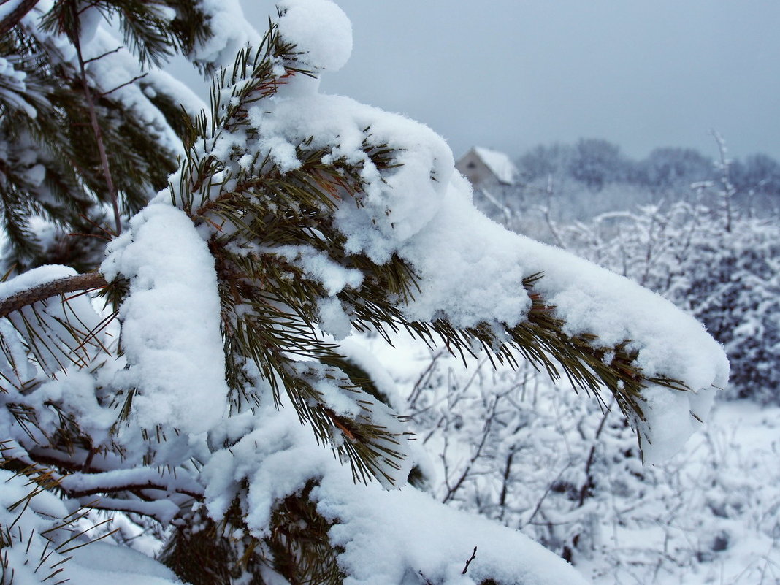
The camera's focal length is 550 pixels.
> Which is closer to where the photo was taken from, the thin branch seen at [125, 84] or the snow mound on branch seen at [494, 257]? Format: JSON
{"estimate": "snow mound on branch"}
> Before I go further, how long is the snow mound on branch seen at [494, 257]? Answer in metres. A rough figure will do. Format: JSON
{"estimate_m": 0.38}
